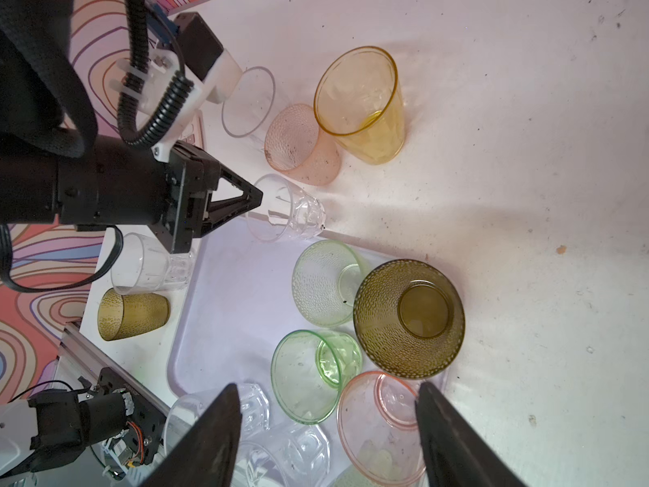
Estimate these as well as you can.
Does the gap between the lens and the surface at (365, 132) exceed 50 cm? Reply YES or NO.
NO
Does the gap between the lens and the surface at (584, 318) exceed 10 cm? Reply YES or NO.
YES
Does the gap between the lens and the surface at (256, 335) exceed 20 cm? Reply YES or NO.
YES
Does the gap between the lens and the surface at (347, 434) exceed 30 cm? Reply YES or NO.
NO
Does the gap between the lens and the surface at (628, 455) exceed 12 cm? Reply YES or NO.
YES
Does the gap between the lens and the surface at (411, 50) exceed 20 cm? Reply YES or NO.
YES
